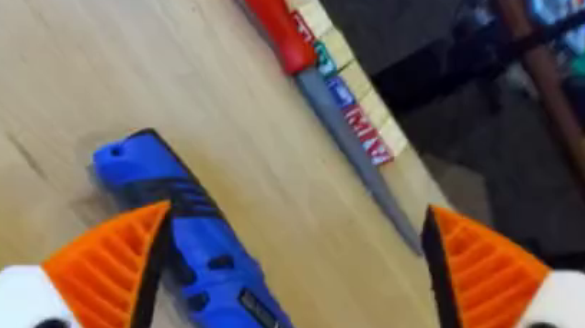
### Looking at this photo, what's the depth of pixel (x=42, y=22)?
approx. 0.311 meters

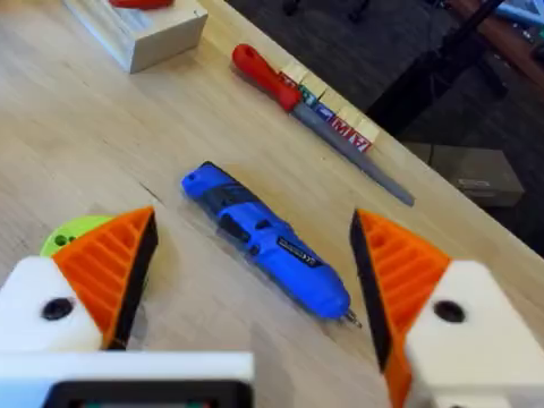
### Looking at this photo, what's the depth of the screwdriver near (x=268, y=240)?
approx. 0.399 meters

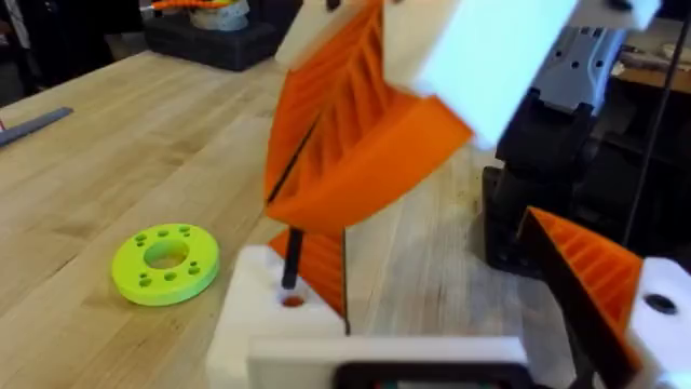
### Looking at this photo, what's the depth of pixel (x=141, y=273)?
approx. 0.332 meters

